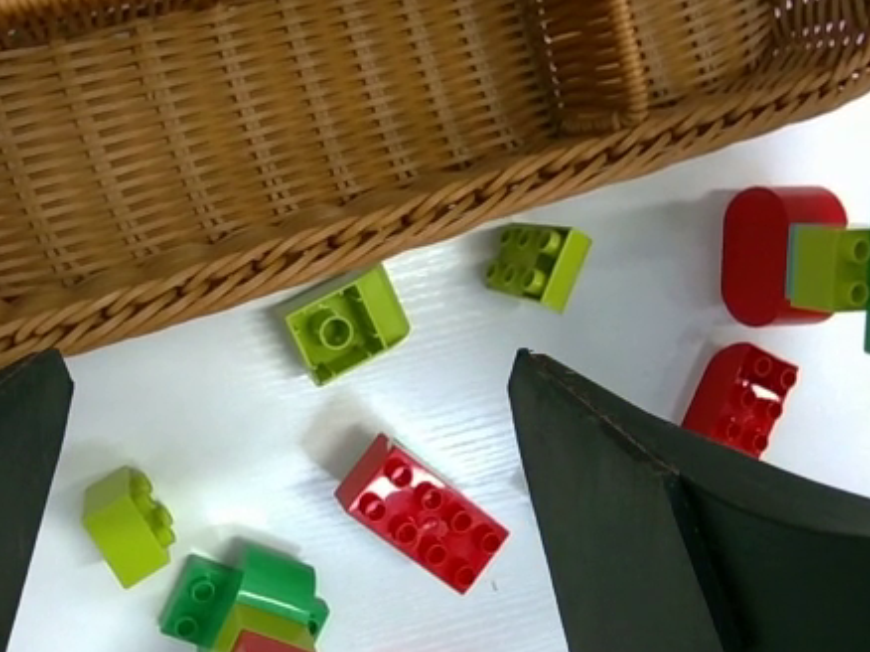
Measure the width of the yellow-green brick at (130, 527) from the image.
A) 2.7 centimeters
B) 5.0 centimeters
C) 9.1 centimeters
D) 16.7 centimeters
A)
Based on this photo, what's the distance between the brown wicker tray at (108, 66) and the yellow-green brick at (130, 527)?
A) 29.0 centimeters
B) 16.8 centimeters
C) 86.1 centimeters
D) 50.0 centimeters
B)
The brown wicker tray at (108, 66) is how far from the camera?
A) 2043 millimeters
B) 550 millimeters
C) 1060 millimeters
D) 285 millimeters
D)
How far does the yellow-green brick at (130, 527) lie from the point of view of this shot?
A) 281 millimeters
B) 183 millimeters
A)
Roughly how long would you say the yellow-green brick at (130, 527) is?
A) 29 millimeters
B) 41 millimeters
B)
